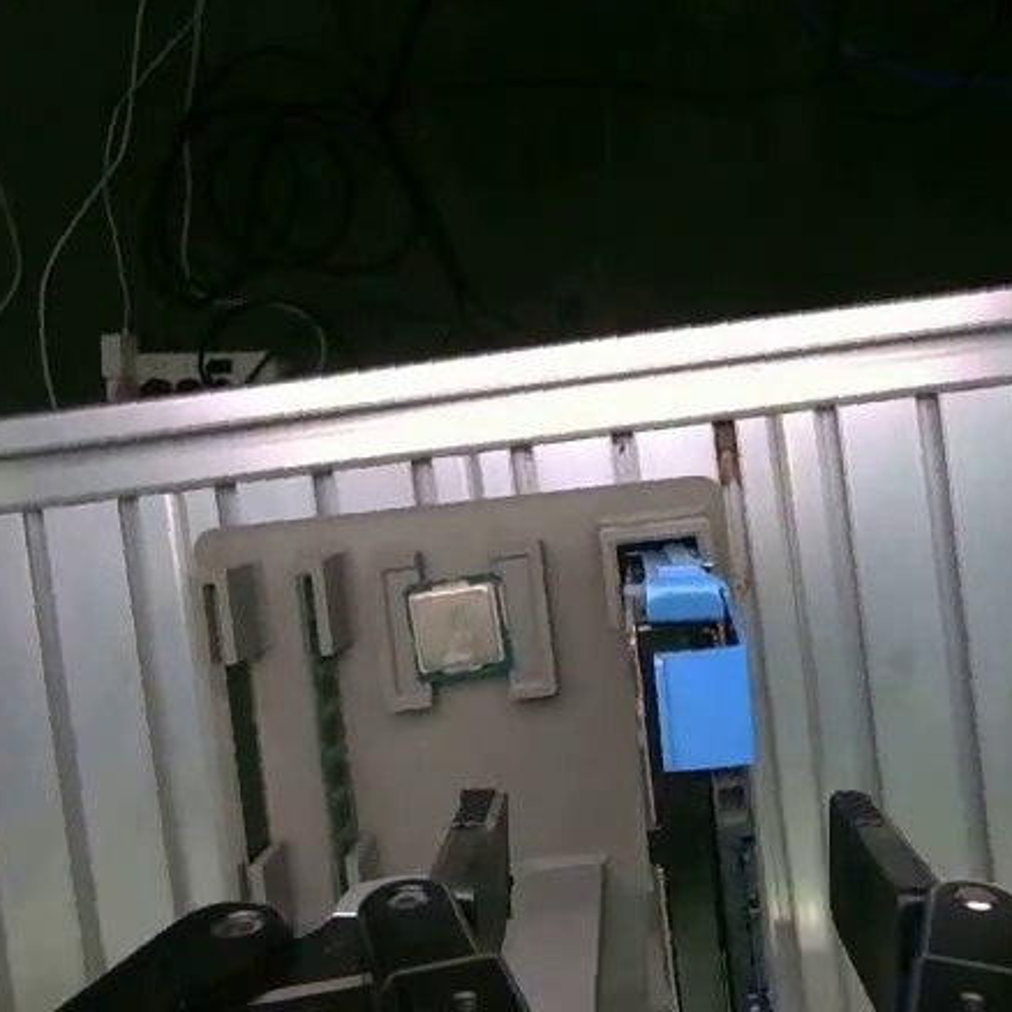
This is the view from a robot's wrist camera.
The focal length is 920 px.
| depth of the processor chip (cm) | 33.8 |
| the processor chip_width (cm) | 3.5 |
